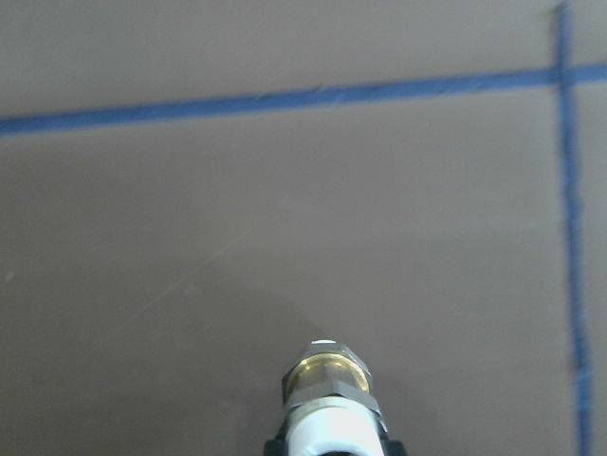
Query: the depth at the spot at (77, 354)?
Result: Maybe 10 in.
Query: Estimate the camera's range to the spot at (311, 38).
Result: I'd estimate 10 in.
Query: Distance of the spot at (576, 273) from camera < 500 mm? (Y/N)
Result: Y
